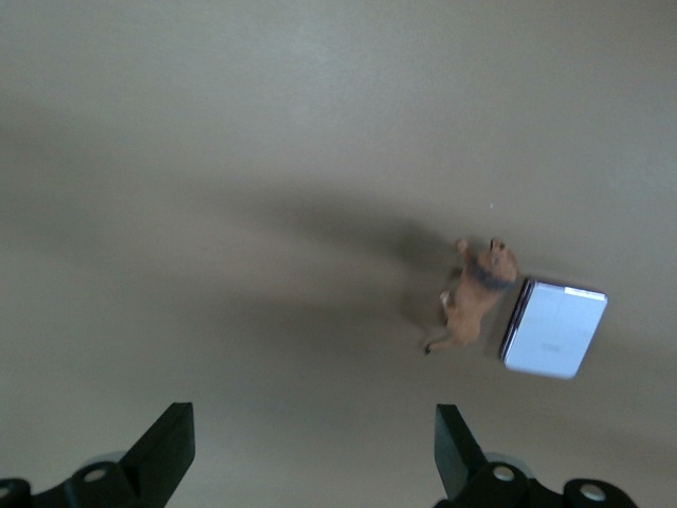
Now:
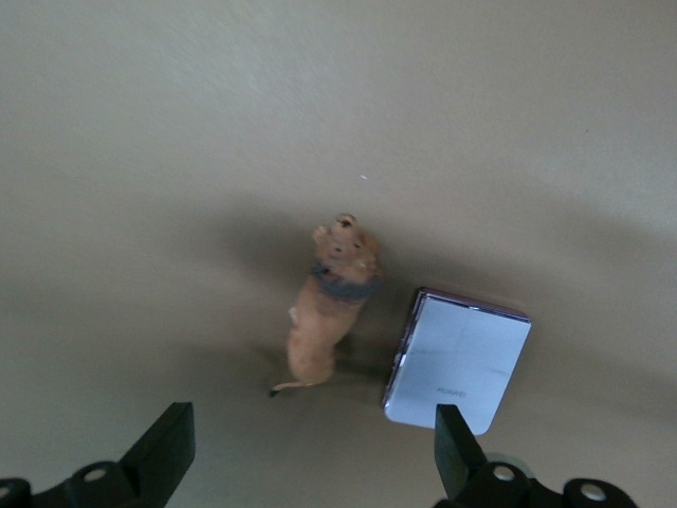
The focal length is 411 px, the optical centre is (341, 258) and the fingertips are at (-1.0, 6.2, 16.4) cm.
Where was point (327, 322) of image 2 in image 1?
[480, 305]
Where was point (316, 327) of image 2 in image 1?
[473, 308]
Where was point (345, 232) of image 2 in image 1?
[500, 252]
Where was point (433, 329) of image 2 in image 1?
[539, 305]
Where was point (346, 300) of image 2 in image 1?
[495, 290]
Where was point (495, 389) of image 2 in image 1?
[581, 346]
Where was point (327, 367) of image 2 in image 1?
[477, 333]
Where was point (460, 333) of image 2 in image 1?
[558, 308]
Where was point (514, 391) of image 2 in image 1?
[594, 347]
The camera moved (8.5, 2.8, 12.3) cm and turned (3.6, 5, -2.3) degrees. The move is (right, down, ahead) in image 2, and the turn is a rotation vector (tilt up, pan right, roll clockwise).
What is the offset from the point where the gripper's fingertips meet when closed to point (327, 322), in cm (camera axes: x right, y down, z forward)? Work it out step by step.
Match in image 1: (480, 305)
Lens distortion: small
With the camera's turn undone = (480, 305) rotated by (-3.6, -5, 2.3) degrees = (440, 335)
Disparity in x = 440 - 327 = 113 px
Pixels from centre = 440 - 341 = 99 px
Depth = (focal length * move right - pixels from centre * move ahead) / disparity = (411 * 8.5 - 99 * 12.3) / 113 = (3493.5 - 1217.7) / 113 = 2275.8 / 113 = 20.1 cm
Right of the camera = (x - centre x) * depth / focal length = (327 - 341) * 20.1 / 411 = -0.7 cm
Down from the camera = (y - centre y) * depth / focal length = (322 - 258) * 20.1 / 411 = 3.1 cm
From the fingertips = (right, down, depth) - fingertips = (-0.7, 3.1, 20.1) - (-1.0, 6.2, 16.4) = (0.3, -3.1, 3.7) cm
If I closed now, would that point be between the fingertips? no
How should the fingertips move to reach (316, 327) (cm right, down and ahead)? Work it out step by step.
Match in image 1: (473, 308)
Lens distortion: small
With the camera's turn undone = (473, 308) rotated by (-3.6, -5, 2.3) degrees = (433, 337)
Disparity in x = 433 - 316 = 117 px
Pixels from centre = 433 - 341 = 92 px
Depth = (focal length * move right - pixels from centre * move ahead) / disparity = (411 * 8.5 - 92 * 12.3) / 117 = (3493.5 - 1131.6) / 117 = 2361.9 / 117 = 20.2 cm
Right of the camera = (x - centre x) * depth / focal length = (316 - 341) * 20.2 / 411 = -1.2 cm
Down from the camera = (y - centre y) * depth / focal length = (327 - 258) * 20.2 / 411 = 3.4 cm
From the fingertips = (right, down, depth) - fingertips = (-1.2, 3.4, 20.2) - (-1.0, 6.2, 16.4) = (-0.2, -2.8, 3.8) cm
If I closed now, would that point be between the fingertips? no
